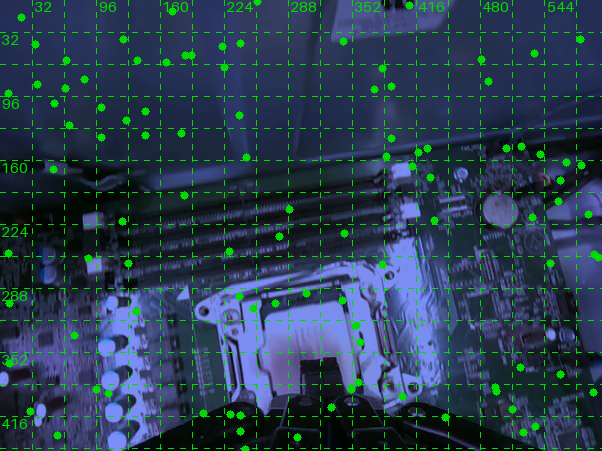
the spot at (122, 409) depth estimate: 164 mm
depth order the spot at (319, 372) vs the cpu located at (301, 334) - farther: the cpu located at (301, 334)
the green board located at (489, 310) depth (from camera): 194 mm
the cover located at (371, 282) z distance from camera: 186 mm
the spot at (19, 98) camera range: 100 mm
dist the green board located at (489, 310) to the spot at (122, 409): 185 mm
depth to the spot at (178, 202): 189 mm
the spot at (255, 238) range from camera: 188 mm
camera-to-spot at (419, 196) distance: 200 mm
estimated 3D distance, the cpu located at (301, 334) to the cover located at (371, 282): 44 mm
